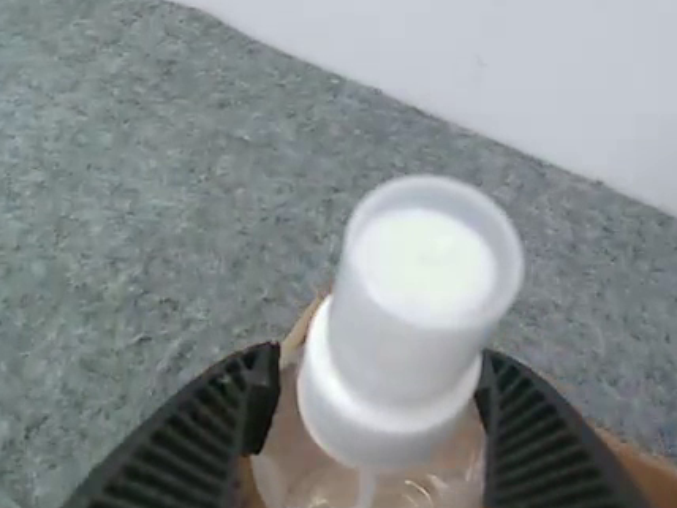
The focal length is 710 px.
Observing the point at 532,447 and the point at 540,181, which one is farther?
the point at 540,181

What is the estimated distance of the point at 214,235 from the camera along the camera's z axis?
329 mm

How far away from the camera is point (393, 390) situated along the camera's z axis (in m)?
0.100

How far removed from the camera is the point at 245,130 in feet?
1.217

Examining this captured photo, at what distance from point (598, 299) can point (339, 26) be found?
19.5cm

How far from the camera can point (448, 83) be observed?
37.1 cm

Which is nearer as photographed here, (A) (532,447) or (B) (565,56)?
(A) (532,447)

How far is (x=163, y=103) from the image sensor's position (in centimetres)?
37.8

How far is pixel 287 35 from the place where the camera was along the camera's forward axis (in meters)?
0.402

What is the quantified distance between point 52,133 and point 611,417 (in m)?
0.289

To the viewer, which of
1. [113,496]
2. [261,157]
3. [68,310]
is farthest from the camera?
[261,157]

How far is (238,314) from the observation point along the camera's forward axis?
0.305 meters

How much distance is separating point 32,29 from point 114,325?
205 mm

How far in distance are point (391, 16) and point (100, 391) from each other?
222 millimetres

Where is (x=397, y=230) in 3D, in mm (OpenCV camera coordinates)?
(7, -3, 89)

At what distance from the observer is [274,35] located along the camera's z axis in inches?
16.04

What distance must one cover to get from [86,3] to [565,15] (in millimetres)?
277

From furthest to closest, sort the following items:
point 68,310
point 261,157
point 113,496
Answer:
point 261,157 > point 68,310 > point 113,496

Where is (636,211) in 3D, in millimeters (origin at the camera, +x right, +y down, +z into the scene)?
(152, -22, 354)

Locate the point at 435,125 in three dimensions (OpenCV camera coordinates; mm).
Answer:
(53, -70, 382)

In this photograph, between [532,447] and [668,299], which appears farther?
[668,299]

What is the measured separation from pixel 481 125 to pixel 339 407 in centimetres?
30.1

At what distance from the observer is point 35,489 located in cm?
26.0
